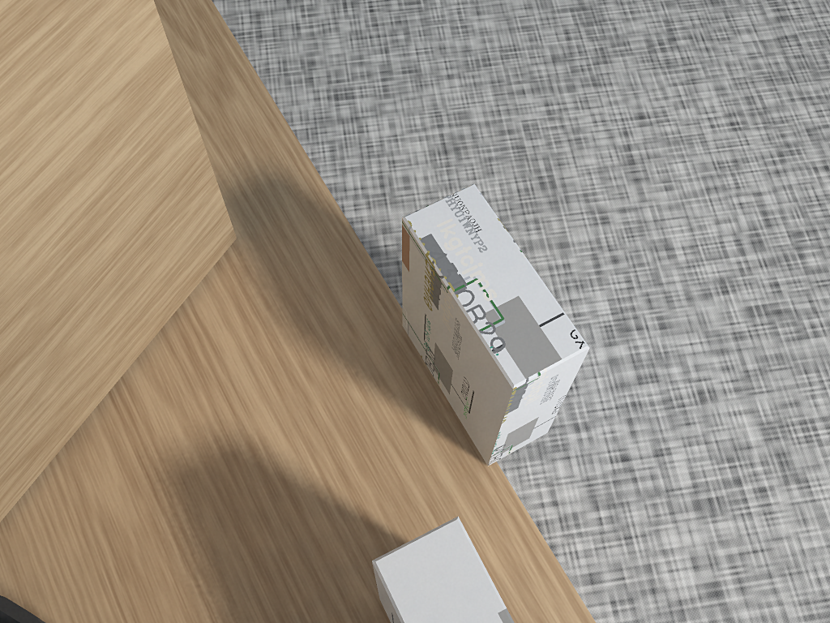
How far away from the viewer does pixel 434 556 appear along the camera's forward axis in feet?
0.780

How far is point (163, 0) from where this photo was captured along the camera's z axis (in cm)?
44.3

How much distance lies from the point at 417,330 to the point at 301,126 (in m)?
0.133

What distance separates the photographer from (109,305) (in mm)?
314

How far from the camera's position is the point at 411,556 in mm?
238

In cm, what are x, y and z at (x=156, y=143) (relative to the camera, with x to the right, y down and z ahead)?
(-8.8, -5.7, 29.0)

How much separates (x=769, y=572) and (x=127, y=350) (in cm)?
26.5

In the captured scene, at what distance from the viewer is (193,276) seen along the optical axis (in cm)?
36.0

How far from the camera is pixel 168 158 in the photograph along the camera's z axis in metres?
0.301

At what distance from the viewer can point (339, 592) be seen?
31.6 cm

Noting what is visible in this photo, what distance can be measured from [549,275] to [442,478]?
4.11 inches

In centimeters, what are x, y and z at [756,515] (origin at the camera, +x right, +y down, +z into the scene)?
(13.4, 8.0, 33.2)

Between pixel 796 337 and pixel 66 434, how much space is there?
0.305 m

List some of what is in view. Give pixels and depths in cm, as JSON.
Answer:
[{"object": "box", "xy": [485, 324], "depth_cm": 26.7}]

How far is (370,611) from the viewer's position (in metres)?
0.313

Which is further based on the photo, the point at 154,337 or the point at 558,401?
the point at 154,337

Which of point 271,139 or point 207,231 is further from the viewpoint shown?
point 271,139
